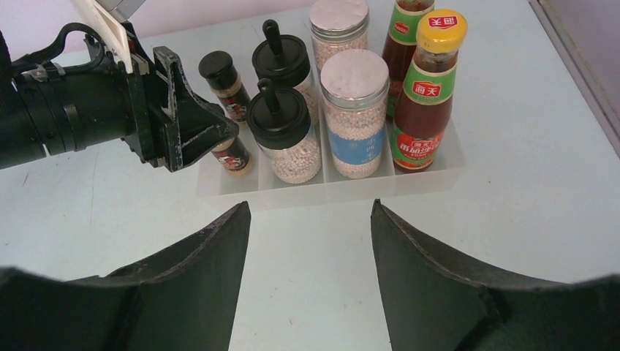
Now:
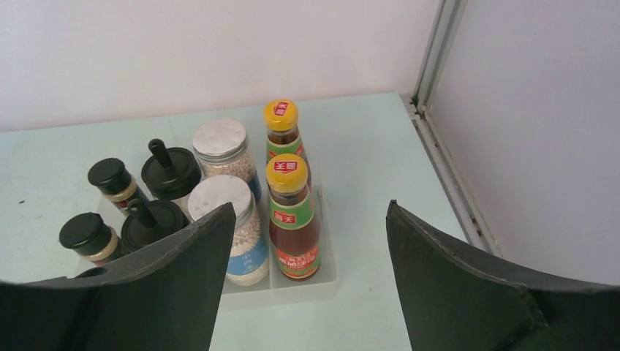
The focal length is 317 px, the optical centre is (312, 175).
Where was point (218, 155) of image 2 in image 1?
[340, 30]
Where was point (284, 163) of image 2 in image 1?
[440, 19]
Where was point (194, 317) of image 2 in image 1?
on the gripper
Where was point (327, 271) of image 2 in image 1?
[442, 164]
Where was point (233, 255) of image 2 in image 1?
[358, 139]
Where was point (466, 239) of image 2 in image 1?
[601, 131]
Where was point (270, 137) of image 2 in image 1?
[401, 4]
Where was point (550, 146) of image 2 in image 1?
out of view
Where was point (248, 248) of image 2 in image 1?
[375, 132]
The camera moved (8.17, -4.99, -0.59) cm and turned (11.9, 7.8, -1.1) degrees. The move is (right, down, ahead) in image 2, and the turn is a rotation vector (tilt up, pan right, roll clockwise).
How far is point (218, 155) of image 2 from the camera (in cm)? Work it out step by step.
Match in image 1: (340, 30)
Lens distortion: small
With the camera's turn undone = (340, 30) rotated by (-11.9, -7.8, 1.1) degrees = (298, 104)
Parallax in x = 298 - 218 = 80 px
Pixels from centre = 298 - 312 = -14 px
Depth = (focal length × move right - pixels from centre × move ahead) / parallax = (317 × 8.17 - (-14) × (-0.59)) / 80 = (2589.89 - 8.26) / 80 = 2581.63 / 80 = 32.3 cm
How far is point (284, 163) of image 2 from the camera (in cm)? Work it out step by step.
Match in image 1: (440, 19)
Lens distortion: small
With the camera's turn undone = (440, 19) rotated by (-11.9, -7.8, 1.1) degrees = (387, 101)
Parallax in x = 387 - 284 = 103 px
Pixels from centre = 387 - 312 = 75 px
Depth = (focal length × move right - pixels from centre × move ahead) / parallax = (317 × 8.17 - 75 × (-0.59)) / 103 = (2589.89 - (-44.25)) / 103 = 2634.14 / 103 = 25.6 cm
